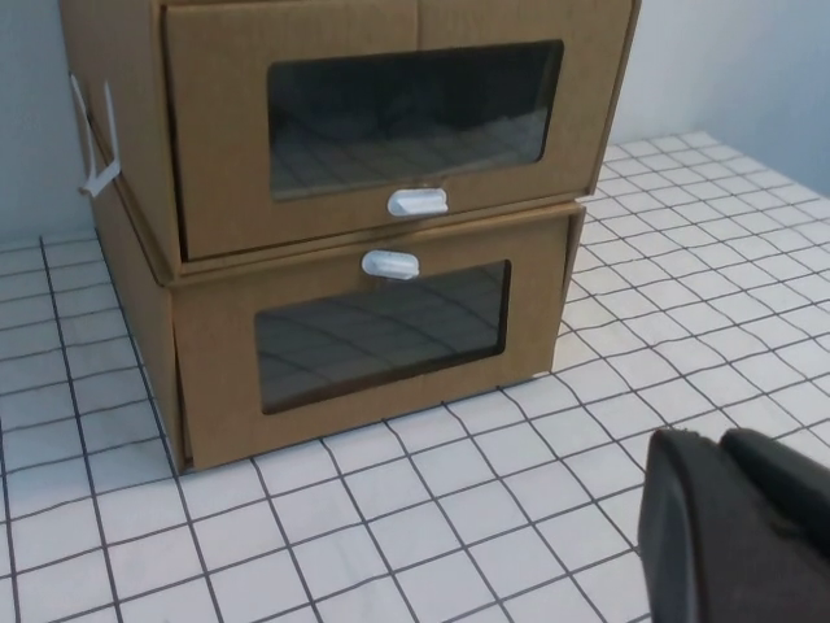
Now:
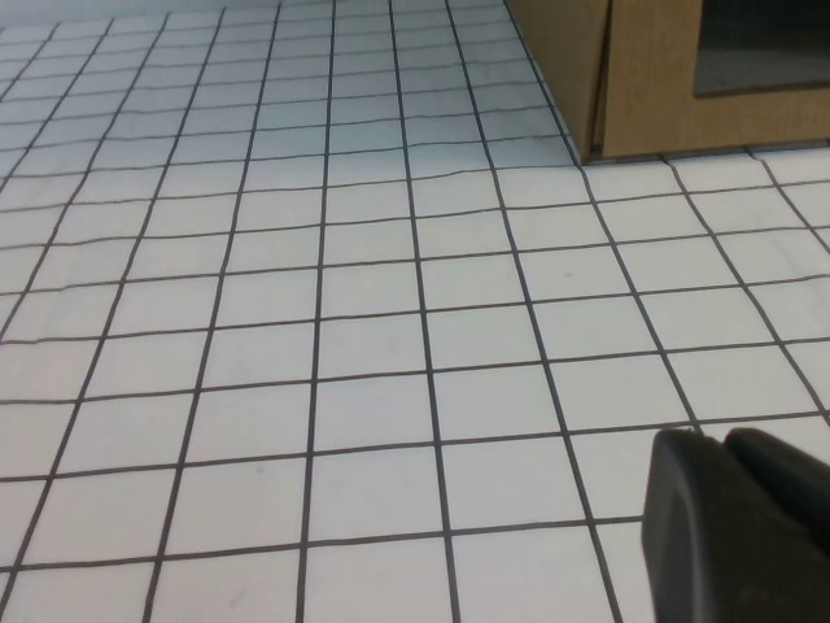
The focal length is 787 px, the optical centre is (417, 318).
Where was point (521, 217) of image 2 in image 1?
[123, 554]
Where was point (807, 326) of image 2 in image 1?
out of view
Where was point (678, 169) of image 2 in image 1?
[263, 470]
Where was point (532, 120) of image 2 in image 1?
[132, 419]
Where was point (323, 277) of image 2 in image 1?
out of view
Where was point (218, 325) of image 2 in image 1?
out of view
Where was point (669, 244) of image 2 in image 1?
[254, 564]
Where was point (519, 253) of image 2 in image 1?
[120, 604]
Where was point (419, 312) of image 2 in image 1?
out of view
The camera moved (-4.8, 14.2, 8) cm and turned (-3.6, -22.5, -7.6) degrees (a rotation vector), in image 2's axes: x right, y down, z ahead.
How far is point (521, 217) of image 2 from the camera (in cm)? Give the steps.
Same point in image 1: (123, 554)
Lens distortion: small
Without the rotation = (123, 554) rotated by (3.6, 22.5, 7.6) degrees = (423, 469)
Shift in y = 469 - 217 = 252 px
Pixels from centre = 469 - 318 = 151 px
Depth = (focal length * move down - pixels from centre * move ahead) / shift = (787 * 14.2 - 151 * 8) / 252 = (11175.4 - 1208) / 252 = 9967.4 / 252 = 39.6 cm
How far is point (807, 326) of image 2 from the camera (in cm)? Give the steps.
Same point in image 1: out of view, so can't triangulate
Depth ≈ 32.3 cm
